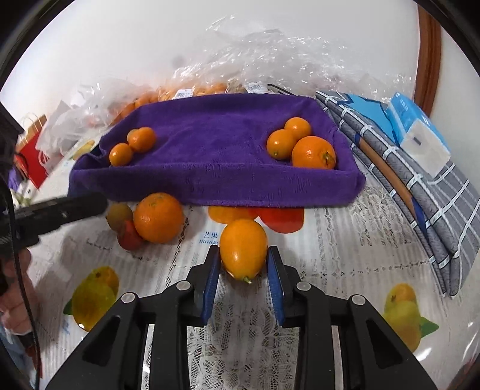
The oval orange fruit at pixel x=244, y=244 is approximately 2.8 centimetres in width.
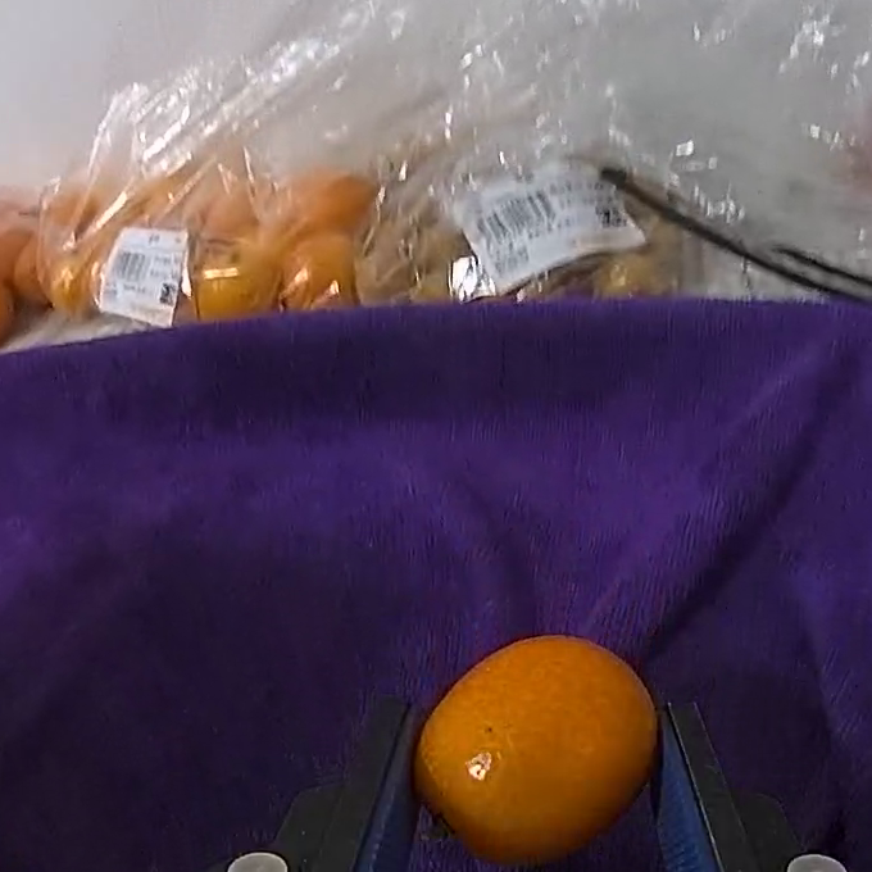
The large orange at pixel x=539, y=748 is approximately 3.4 centimetres in width.
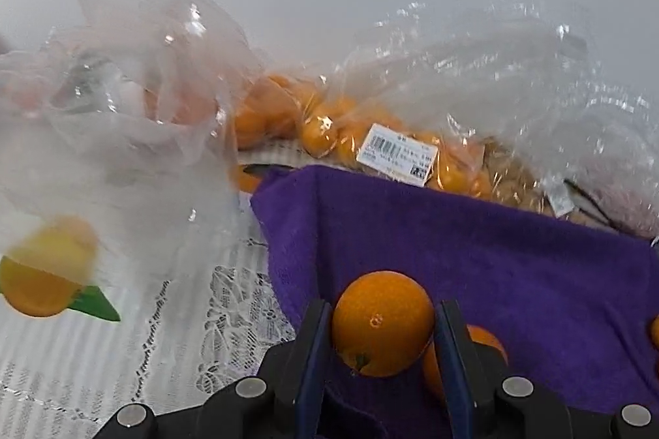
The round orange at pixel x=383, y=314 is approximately 2.9 centimetres in width.
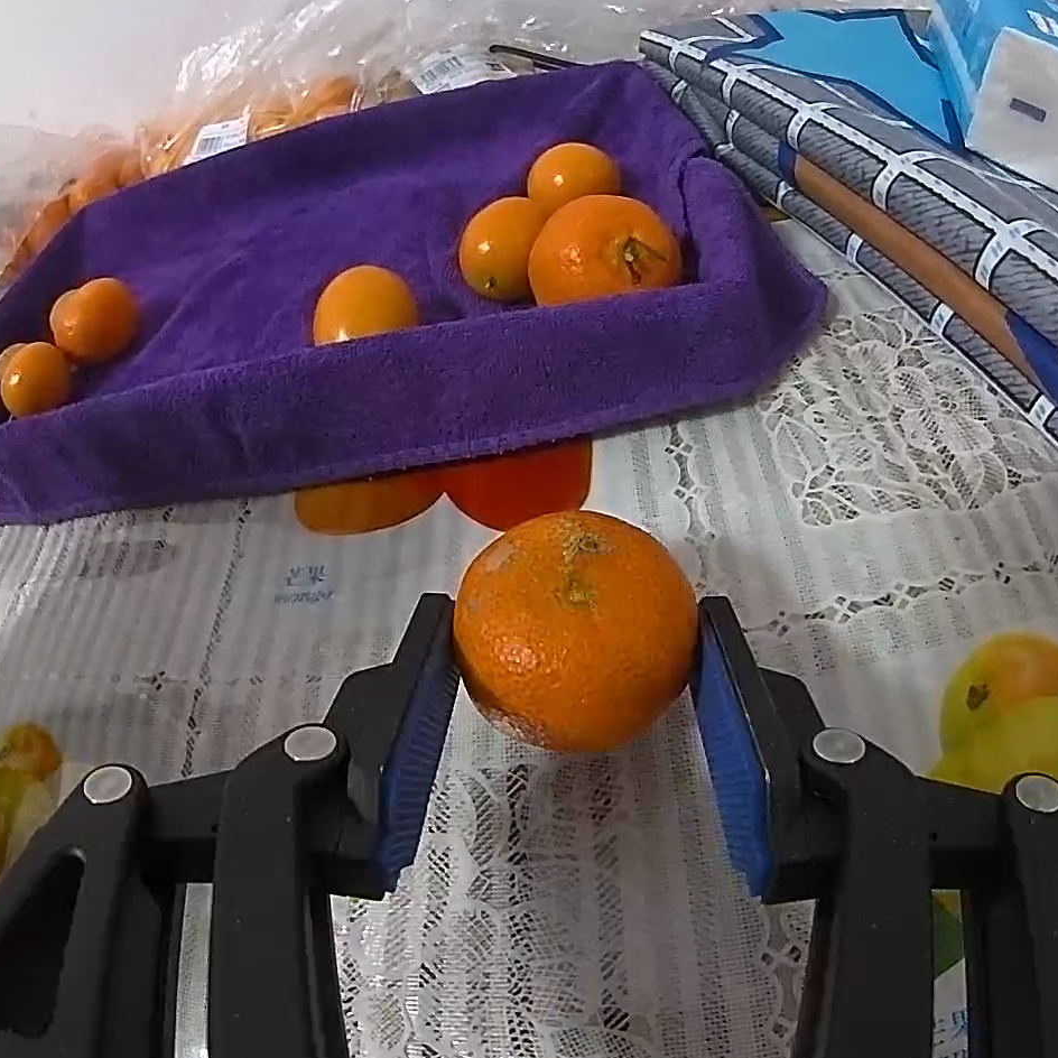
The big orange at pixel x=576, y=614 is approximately 3.8 centimetres in width.
